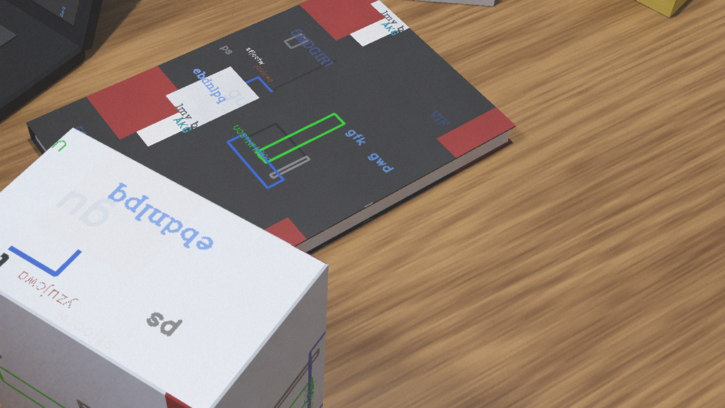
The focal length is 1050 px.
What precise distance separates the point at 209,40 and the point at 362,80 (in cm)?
10.1

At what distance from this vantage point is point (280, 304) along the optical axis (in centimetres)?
32.7

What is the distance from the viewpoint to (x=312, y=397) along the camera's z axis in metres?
0.393

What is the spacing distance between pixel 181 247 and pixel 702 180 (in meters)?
0.339

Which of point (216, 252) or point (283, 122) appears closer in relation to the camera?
point (216, 252)

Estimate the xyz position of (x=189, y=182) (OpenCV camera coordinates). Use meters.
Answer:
(-0.088, -0.011, 0.536)

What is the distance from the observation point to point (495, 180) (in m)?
0.566

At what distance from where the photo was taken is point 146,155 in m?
0.546

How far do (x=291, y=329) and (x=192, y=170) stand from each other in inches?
8.83

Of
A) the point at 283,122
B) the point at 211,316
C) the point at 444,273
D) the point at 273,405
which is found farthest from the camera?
the point at 283,122

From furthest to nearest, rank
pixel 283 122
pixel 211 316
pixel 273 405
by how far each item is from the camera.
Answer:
1. pixel 283 122
2. pixel 273 405
3. pixel 211 316

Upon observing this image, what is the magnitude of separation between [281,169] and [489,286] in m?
0.122

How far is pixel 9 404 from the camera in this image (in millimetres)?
404

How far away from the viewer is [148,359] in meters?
0.312

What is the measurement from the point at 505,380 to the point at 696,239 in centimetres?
13.8

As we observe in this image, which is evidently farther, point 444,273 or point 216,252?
point 444,273

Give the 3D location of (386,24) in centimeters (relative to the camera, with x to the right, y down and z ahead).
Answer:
(1.4, -10.6, 62.0)

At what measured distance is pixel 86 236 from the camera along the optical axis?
1.114 ft

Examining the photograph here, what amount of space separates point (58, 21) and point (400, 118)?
0.674 ft

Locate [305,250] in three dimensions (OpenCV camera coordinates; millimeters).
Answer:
(-29, 23, 527)

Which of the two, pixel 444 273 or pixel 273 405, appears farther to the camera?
pixel 444 273

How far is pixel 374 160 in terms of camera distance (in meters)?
0.552

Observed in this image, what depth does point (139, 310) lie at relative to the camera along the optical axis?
0.323m
